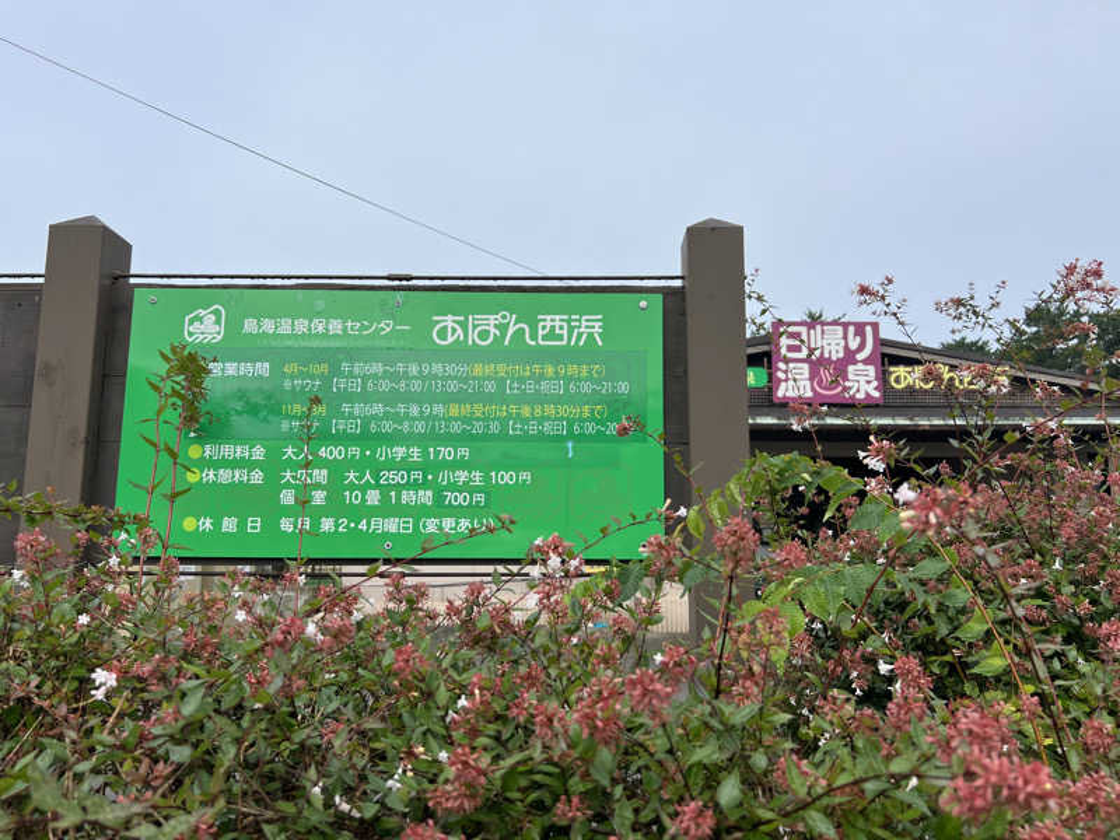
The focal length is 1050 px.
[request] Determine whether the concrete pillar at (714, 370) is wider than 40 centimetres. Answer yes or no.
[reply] no
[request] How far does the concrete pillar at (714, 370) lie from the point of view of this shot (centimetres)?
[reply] 352.9
